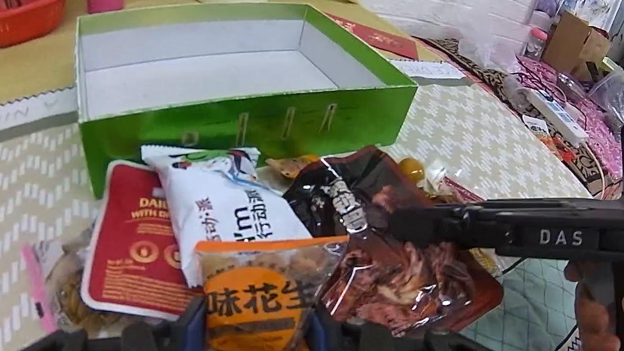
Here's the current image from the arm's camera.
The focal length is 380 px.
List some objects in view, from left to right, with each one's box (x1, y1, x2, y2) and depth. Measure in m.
1. green cardboard box: [76, 3, 416, 197], 0.409 m
2. red snack package: [81, 161, 200, 320], 0.182 m
3. white snack bag: [141, 145, 311, 287], 0.207 m

